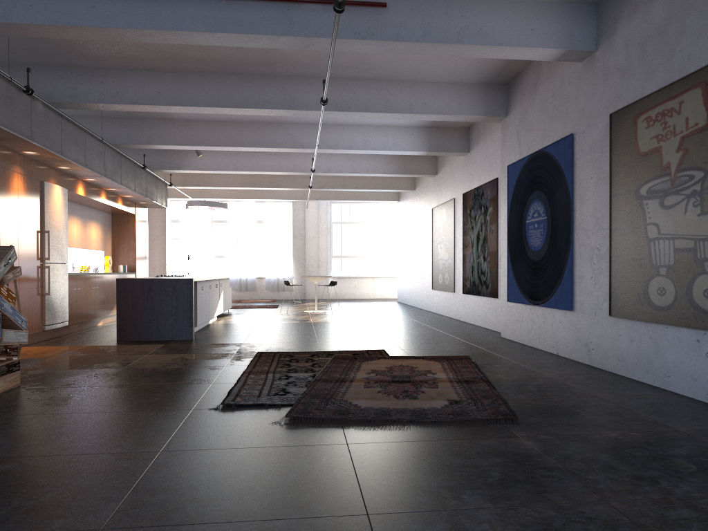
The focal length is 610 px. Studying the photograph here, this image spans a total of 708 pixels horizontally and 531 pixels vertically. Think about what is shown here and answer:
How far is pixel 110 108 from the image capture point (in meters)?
9.00

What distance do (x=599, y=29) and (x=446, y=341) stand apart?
470 cm

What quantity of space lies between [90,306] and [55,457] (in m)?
8.71

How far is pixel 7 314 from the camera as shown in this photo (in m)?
5.55

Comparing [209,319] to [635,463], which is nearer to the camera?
[635,463]

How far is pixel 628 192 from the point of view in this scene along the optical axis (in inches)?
238

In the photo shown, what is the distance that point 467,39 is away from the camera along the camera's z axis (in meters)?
6.51

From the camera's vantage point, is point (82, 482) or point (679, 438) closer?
point (82, 482)

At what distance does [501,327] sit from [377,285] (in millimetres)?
14218

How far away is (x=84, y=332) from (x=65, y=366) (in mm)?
4083

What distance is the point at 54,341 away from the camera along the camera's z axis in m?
9.38

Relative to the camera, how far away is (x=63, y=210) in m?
9.99

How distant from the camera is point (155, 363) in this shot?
709 cm

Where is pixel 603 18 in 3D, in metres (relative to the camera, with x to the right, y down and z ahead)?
(2.39, -2.79, 6.56)

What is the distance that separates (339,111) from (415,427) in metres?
6.24

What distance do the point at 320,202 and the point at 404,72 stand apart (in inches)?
578

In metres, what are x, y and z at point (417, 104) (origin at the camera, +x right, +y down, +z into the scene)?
(0.57, -2.67, 9.38)

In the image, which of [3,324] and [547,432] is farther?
[3,324]

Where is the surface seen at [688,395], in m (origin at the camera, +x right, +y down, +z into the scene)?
(2.59, 0.98, 5.14)

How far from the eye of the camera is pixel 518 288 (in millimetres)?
9083

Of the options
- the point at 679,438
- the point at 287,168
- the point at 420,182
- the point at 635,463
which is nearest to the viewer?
the point at 635,463

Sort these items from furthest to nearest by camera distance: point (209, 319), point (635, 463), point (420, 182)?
1. point (420, 182)
2. point (209, 319)
3. point (635, 463)

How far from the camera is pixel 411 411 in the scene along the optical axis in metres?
4.54
